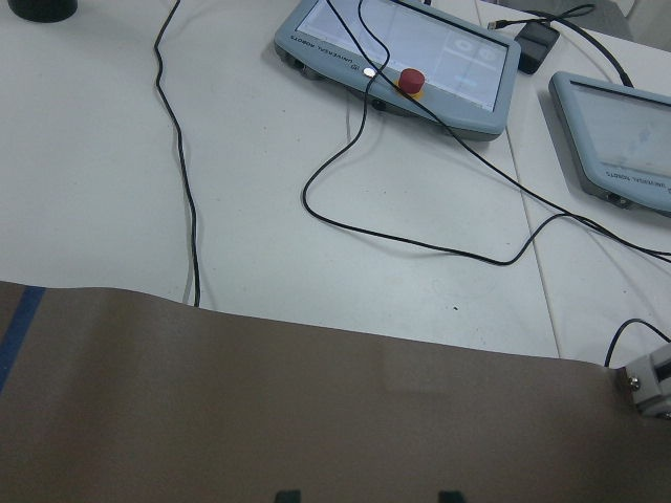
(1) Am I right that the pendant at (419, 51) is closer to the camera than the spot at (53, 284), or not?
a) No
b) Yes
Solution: a
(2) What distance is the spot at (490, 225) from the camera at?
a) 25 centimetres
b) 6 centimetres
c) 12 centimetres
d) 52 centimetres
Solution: d
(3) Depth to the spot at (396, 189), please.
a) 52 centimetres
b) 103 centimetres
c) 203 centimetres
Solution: a
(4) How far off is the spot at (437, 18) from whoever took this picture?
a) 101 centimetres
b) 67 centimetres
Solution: b
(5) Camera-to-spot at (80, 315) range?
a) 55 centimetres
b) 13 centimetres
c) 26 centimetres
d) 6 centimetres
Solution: c
